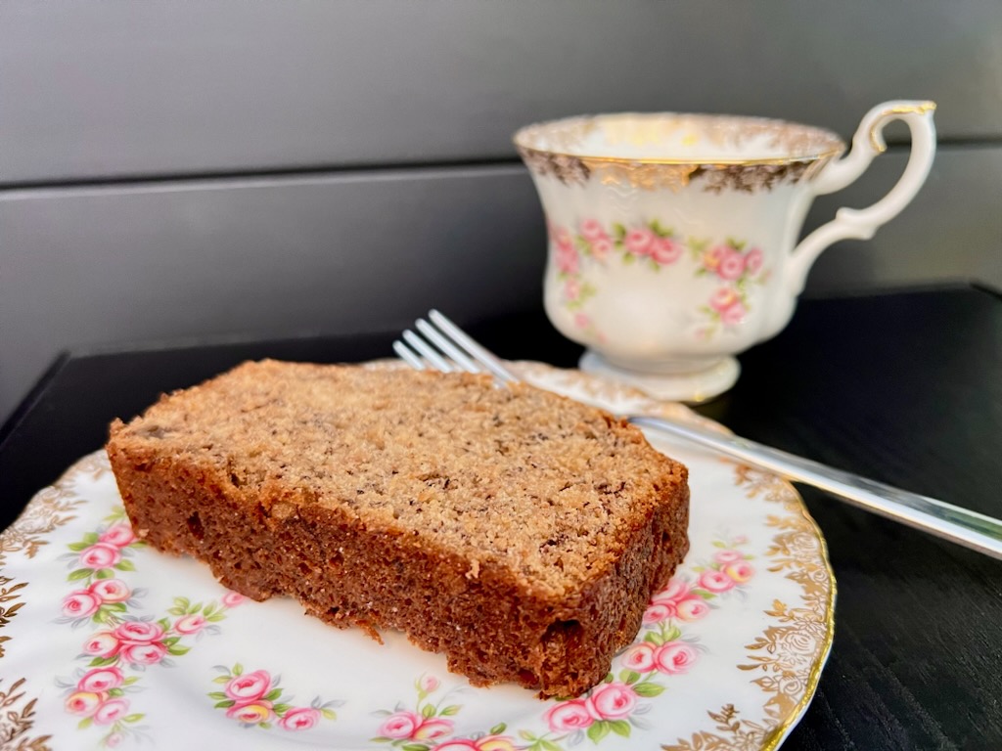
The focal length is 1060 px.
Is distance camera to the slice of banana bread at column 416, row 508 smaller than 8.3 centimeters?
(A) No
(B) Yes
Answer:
A
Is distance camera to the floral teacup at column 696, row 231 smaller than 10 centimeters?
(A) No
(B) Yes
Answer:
A
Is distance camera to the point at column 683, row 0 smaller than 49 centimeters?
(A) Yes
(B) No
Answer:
A
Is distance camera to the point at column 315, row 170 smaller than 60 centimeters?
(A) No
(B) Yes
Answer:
B
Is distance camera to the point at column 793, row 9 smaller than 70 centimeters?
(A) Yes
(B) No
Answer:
A
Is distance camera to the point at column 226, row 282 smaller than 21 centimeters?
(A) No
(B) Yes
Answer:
A
